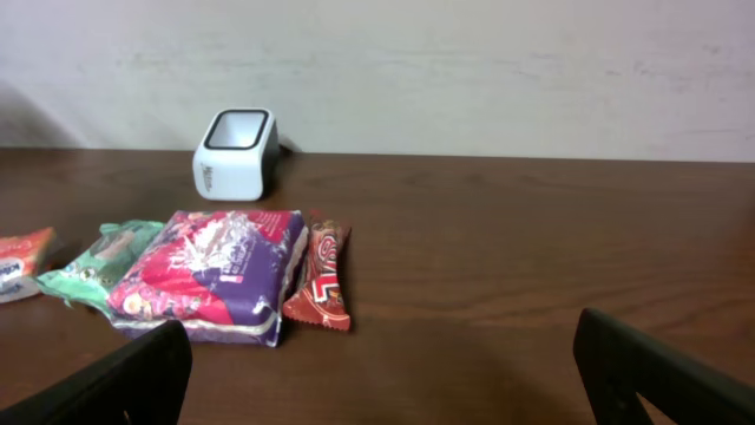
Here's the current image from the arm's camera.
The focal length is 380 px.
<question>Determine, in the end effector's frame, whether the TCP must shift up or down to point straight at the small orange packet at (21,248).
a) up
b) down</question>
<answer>b)</answer>
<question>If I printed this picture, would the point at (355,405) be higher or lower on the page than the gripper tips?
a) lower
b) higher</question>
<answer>a)</answer>
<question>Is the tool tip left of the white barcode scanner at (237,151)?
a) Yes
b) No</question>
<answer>b)</answer>
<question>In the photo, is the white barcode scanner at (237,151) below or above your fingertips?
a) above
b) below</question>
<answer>a)</answer>
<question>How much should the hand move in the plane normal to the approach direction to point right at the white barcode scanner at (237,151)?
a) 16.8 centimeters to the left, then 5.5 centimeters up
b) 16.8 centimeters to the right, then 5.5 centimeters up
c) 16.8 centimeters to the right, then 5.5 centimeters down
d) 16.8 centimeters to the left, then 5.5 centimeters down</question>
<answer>d)</answer>
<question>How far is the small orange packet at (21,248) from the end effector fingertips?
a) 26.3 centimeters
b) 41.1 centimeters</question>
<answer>b)</answer>
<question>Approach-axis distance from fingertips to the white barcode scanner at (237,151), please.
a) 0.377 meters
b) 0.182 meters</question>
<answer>a)</answer>
